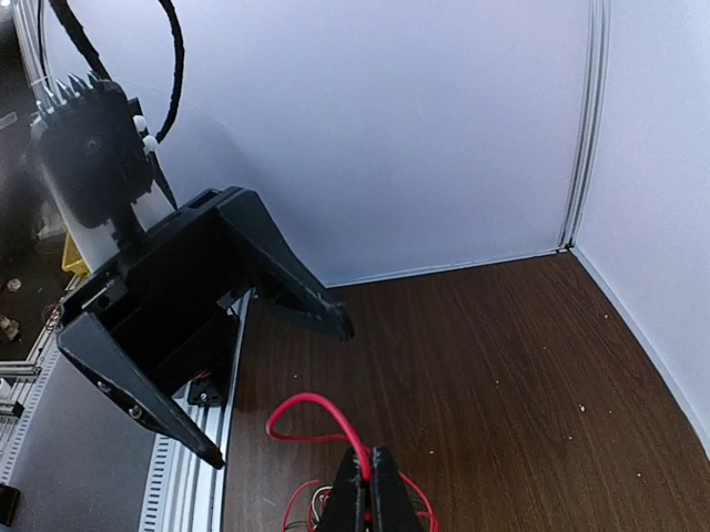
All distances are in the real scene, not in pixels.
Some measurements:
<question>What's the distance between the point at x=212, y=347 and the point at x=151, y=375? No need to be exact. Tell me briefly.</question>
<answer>They're about 3 cm apart.</answer>
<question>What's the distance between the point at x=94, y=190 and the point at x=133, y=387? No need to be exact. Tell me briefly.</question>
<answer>They're about 7 cm apart.</answer>
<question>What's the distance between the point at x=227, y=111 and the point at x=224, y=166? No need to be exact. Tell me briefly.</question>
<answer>They're about 10 cm apart.</answer>
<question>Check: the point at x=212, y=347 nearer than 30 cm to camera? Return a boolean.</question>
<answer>true</answer>
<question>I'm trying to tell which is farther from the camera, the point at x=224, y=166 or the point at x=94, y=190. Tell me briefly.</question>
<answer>The point at x=224, y=166 lies farther out.</answer>
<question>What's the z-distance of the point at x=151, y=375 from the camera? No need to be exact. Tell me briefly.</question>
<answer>The camera is 15 cm from the point at x=151, y=375.</answer>
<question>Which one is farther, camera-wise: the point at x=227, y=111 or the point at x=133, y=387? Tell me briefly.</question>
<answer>The point at x=227, y=111 is the farther one.</answer>
